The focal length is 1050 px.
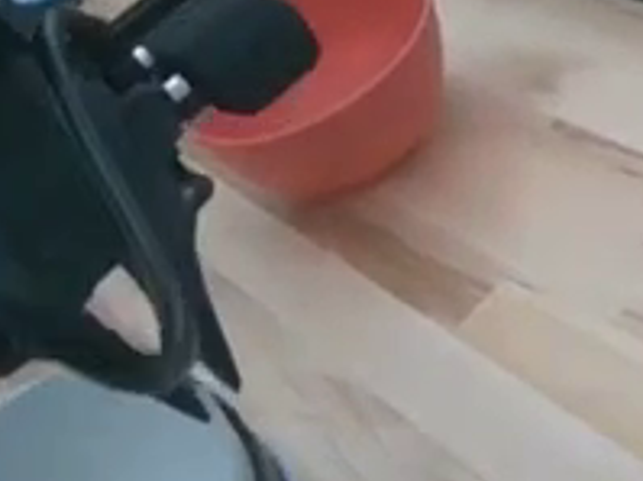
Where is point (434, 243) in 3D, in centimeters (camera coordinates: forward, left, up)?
(53.1, -5.8, -0.2)

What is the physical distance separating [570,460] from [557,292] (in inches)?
3.61

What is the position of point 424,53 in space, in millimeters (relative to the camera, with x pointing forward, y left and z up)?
(537, -54, 93)

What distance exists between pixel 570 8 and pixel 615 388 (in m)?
0.28

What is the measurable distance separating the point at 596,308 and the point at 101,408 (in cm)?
21.0

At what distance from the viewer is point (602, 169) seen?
50.9 cm

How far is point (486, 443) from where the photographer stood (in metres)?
0.43

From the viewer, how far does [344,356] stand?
0.51m

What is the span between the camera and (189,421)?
1.161 ft

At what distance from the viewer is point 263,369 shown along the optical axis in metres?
0.53

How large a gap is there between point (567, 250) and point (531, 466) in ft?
0.38

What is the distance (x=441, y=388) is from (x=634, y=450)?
0.10 metres

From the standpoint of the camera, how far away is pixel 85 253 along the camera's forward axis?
262 millimetres

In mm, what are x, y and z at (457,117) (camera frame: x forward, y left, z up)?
(591, -77, 68)

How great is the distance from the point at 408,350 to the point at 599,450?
0.12m

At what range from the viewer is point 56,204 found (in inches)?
10.17

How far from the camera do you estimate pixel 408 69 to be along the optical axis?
0.53 m

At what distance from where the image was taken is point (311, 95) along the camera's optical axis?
2.118 feet
